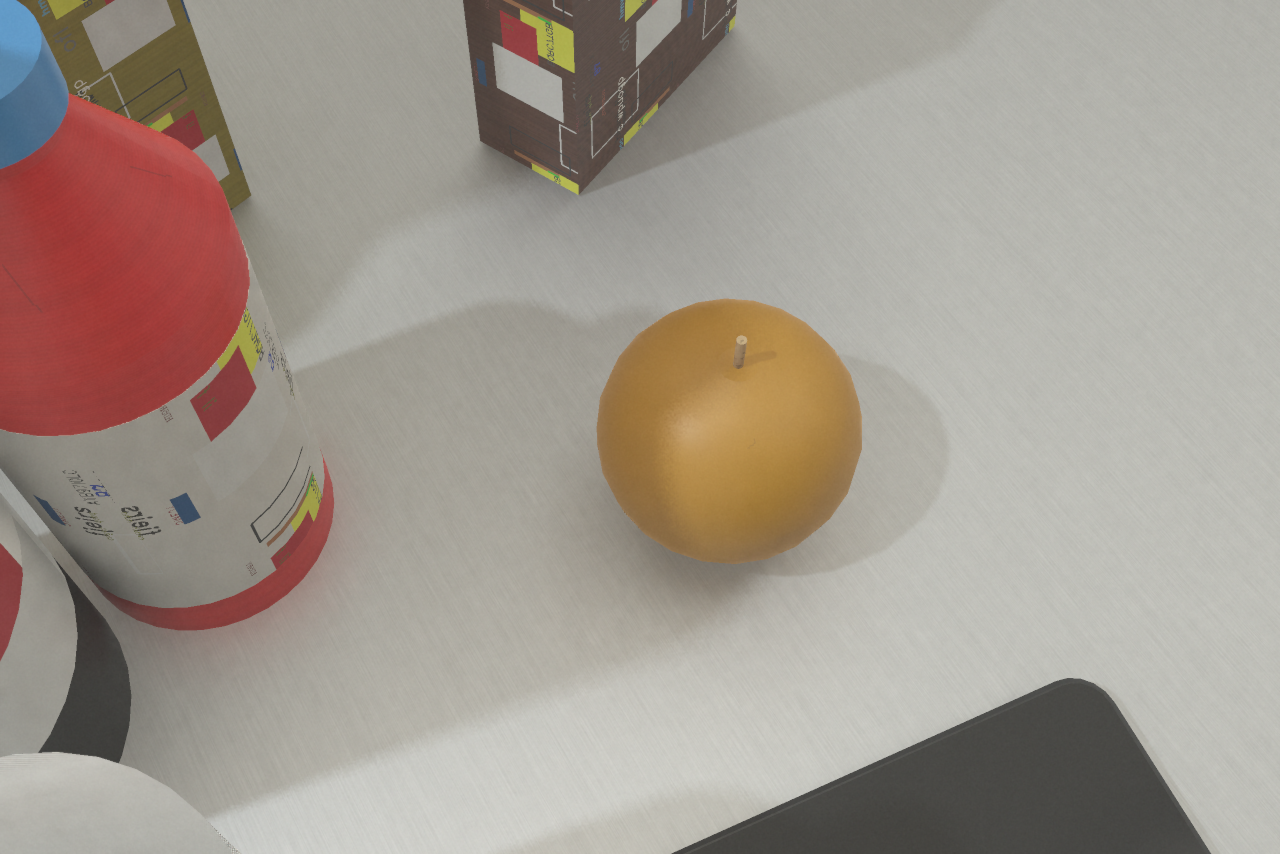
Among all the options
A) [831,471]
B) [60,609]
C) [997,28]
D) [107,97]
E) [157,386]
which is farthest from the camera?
[997,28]

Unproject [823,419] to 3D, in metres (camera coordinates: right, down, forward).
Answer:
(0.043, -0.002, 0.321)

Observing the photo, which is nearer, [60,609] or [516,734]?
[60,609]

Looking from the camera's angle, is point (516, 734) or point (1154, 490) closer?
point (516, 734)

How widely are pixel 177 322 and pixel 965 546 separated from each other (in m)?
0.212

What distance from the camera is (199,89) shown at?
378 millimetres

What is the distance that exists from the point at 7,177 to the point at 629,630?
0.609 feet

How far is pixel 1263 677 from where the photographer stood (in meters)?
0.348

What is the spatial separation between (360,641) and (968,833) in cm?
15.7

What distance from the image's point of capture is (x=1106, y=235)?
42.0 centimetres

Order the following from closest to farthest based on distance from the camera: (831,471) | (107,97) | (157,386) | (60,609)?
(157,386) → (60,609) → (831,471) → (107,97)

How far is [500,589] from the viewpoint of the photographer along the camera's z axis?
1.170 ft

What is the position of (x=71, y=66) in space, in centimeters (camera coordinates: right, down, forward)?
(-14.2, -9.0, 34.0)

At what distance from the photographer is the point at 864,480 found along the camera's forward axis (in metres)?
0.375

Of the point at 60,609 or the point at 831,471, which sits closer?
the point at 60,609

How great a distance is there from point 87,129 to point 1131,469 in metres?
0.279

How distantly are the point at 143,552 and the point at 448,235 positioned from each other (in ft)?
0.487

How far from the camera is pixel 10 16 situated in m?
0.227

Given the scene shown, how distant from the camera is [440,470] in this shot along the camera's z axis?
14.74 inches

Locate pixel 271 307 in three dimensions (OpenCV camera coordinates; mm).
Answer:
(-109, -35, 401)

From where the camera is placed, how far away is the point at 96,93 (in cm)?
35.1

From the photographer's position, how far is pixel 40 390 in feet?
0.820

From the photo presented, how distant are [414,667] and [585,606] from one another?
0.046 metres
